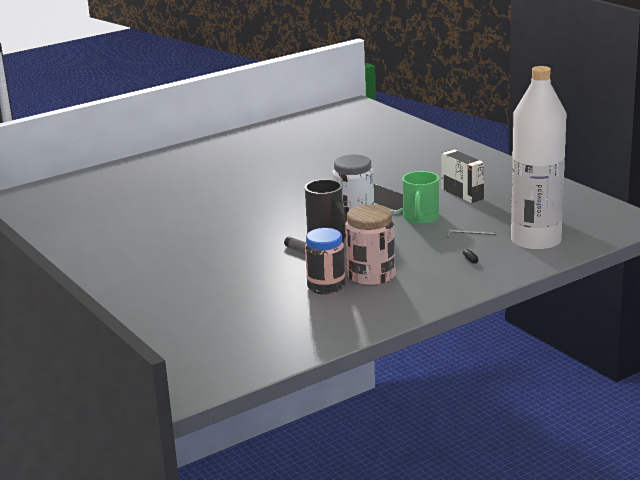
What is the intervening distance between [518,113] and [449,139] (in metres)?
0.583

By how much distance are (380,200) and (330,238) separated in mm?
374

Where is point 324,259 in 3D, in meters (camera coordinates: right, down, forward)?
(0.007, 0.031, 2.003)

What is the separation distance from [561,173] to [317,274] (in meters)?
0.459

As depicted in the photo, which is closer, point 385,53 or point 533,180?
point 533,180

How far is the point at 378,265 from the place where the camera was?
6.679 feet

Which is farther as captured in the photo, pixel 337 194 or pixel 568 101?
pixel 568 101

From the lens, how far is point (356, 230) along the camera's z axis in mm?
2019

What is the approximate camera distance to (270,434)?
3133 millimetres

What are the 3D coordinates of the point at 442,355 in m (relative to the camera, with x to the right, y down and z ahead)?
(0.340, 0.321, 3.448)

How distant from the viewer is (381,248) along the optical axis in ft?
6.644

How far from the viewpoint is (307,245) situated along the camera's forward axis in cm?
201.5

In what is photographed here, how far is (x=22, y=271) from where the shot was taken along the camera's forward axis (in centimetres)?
202.9

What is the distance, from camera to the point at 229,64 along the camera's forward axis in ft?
19.889

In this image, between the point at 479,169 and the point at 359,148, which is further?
the point at 359,148

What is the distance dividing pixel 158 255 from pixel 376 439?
3.584ft

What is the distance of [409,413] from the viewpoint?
319.1 centimetres
